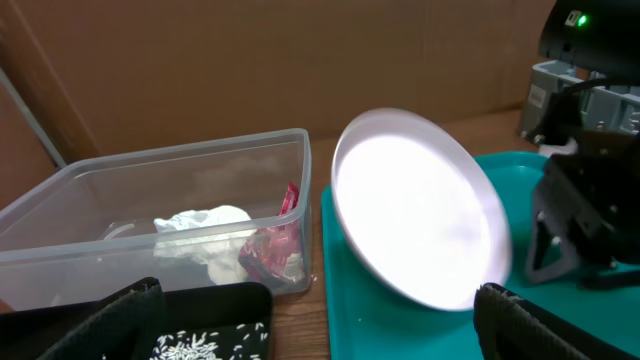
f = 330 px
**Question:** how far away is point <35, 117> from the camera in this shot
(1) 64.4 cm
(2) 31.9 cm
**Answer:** 1

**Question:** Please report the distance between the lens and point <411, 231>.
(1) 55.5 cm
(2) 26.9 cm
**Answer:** 2

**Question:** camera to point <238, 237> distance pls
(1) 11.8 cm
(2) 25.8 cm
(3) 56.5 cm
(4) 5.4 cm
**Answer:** 2

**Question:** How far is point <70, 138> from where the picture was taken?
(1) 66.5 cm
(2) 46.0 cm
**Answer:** 1

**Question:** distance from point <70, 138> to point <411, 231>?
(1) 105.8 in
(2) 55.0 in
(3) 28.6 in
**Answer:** 3

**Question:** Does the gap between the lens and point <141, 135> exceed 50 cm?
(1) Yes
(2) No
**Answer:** 1

